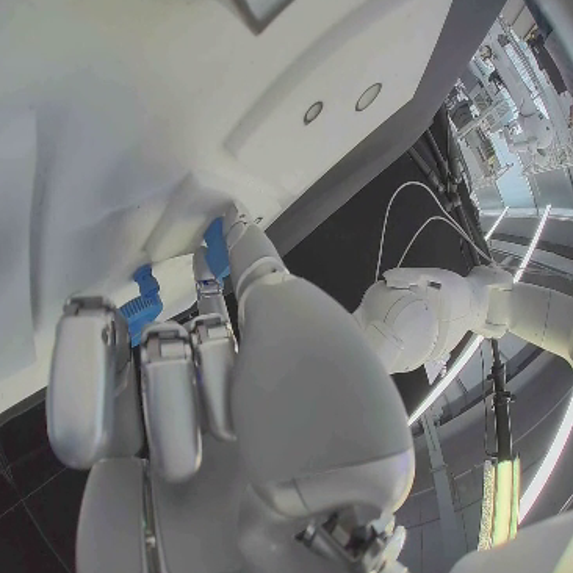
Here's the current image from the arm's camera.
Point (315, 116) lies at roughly 10.4 cm from the camera.
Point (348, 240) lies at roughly 73.7 cm from the camera.
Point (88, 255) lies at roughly 6.6 cm from the camera.
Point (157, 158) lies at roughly 6.2 cm from the camera.
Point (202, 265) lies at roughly 13.1 cm from the camera.
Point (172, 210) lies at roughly 9.2 cm from the camera.
